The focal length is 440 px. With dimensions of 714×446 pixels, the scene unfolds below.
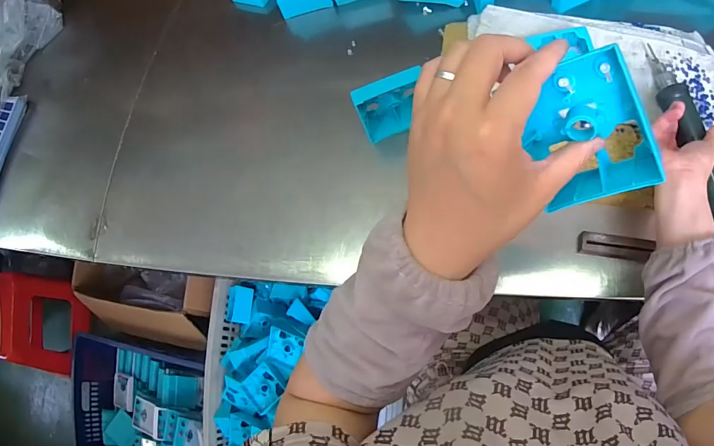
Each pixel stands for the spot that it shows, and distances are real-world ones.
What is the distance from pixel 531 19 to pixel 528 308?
439 millimetres

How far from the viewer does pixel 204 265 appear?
21.45 inches

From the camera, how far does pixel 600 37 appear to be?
44.5 cm

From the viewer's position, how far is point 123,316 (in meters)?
1.251

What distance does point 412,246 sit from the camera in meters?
0.252

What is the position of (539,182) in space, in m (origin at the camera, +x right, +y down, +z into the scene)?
(0.099, -0.023, 0.223)

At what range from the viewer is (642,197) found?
0.406 meters

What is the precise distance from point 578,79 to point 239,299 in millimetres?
885

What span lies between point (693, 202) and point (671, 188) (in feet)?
0.084

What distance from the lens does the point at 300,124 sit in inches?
22.39

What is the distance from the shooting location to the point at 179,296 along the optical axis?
1.091m

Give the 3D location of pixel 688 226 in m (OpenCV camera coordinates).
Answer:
(0.289, 0.000, 0.302)

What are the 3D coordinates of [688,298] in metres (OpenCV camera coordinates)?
(0.270, 0.063, 0.279)

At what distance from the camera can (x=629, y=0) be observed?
525mm

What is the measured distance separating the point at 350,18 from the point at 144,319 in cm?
108.9

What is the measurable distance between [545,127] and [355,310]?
0.566ft

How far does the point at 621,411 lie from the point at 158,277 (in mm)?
1175

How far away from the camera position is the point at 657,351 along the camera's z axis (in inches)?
11.82
